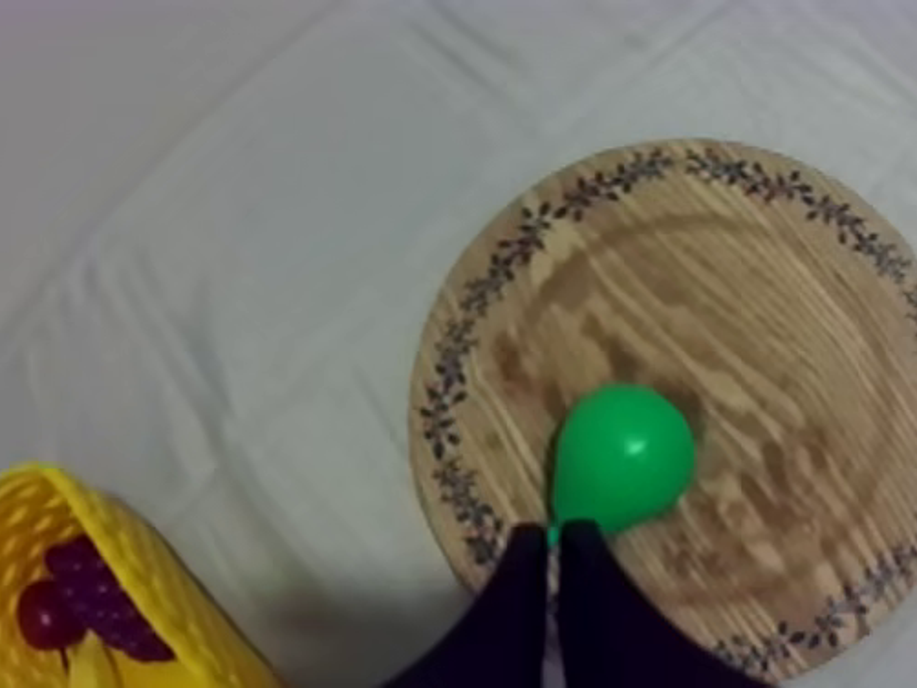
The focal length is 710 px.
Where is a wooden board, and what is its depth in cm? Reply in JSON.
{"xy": [802, 348], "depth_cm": 40.9}
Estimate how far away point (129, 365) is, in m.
0.461
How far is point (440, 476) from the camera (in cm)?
40.7
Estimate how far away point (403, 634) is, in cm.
39.2
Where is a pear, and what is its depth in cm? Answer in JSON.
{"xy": [623, 456], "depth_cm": 35.2}
